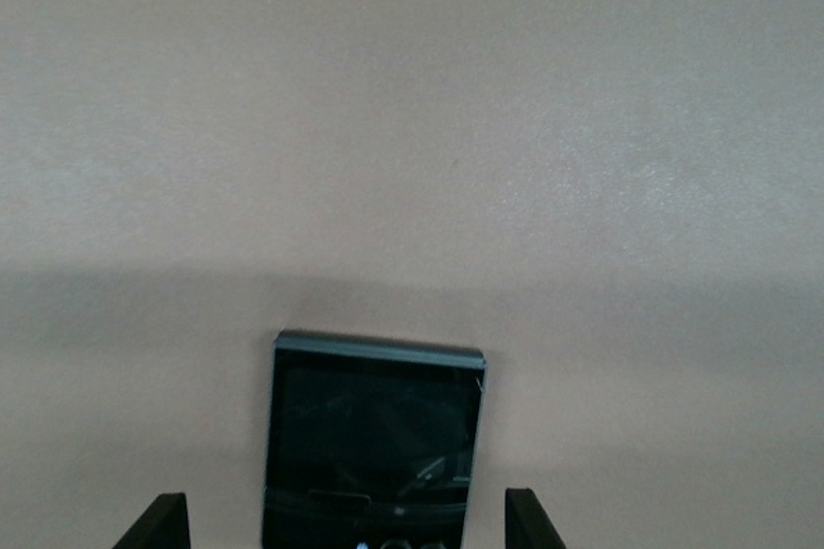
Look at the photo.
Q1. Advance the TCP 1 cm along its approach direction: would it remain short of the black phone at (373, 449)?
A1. yes

